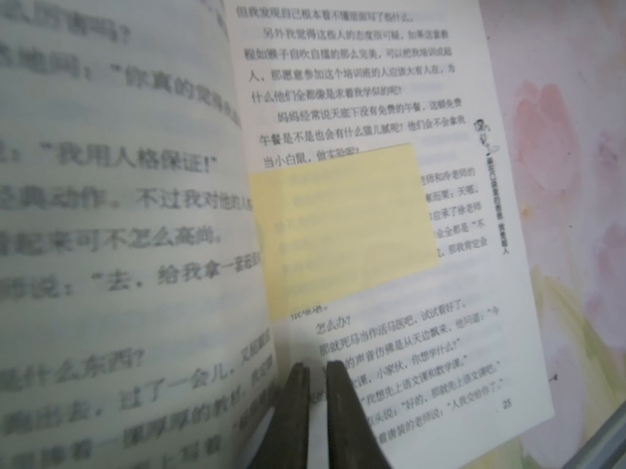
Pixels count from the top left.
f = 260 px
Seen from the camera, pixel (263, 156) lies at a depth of 10.4 centimetres.
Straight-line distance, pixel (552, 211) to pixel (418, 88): 10.4 centimetres.
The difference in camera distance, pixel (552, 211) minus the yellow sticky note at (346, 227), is 3.4 centimetres.
